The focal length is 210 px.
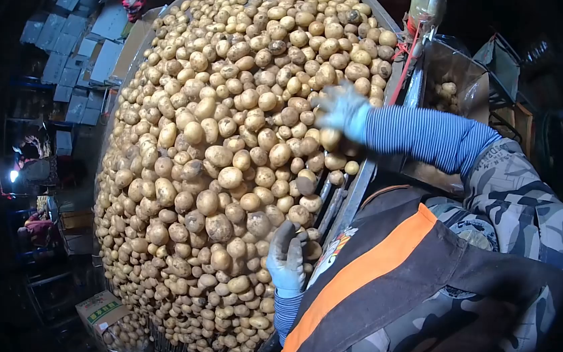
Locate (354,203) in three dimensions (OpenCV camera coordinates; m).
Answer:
(0.157, 0.059, 0.419)

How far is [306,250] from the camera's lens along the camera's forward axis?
452 mm

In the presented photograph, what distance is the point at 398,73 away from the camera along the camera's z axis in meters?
0.384

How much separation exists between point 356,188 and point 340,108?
17.1 centimetres

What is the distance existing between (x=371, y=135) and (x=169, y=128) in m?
0.425

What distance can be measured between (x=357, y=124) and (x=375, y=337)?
12.50 inches

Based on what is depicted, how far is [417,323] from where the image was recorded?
91 millimetres

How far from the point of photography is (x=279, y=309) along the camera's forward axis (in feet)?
1.020

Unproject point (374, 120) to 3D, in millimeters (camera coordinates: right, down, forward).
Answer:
(168, -99, 335)

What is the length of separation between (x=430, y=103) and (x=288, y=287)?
674mm

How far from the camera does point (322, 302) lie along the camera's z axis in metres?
0.186

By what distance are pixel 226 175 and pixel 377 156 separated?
1.026ft

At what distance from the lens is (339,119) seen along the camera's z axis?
349mm

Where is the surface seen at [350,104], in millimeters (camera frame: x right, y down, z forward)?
(124, -126, 338)

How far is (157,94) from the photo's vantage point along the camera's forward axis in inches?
16.67

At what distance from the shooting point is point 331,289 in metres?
0.187

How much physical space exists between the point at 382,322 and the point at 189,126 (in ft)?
1.434

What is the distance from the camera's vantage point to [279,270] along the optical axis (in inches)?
12.60
